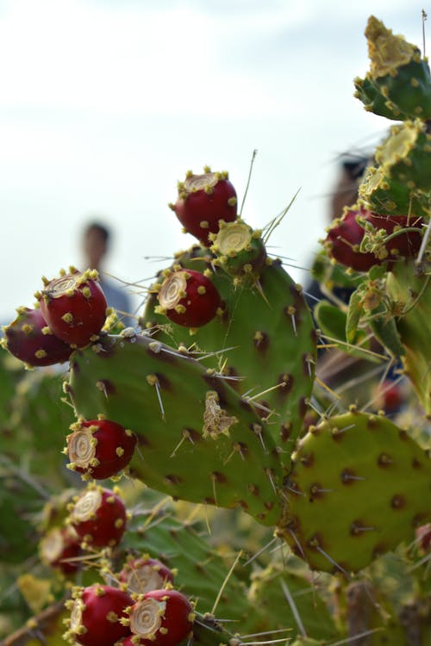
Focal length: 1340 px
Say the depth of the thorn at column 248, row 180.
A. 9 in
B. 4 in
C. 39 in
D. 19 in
C. 39 in

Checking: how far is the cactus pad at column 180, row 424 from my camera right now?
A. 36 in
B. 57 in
A. 36 in

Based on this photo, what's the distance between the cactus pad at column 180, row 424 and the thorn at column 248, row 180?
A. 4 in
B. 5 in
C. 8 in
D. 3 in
C. 8 in

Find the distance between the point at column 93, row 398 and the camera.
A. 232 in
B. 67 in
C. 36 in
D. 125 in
C. 36 in

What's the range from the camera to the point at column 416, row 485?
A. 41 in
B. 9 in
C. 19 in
A. 41 in

